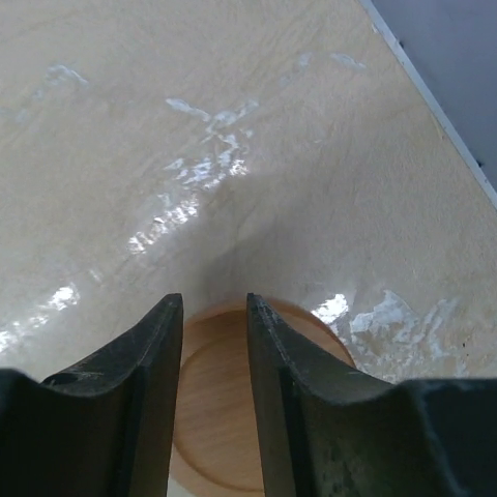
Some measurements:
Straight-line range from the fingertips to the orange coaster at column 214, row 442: 6.5 cm.
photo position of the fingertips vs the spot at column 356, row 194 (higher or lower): Lower.
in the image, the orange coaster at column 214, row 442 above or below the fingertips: Below.
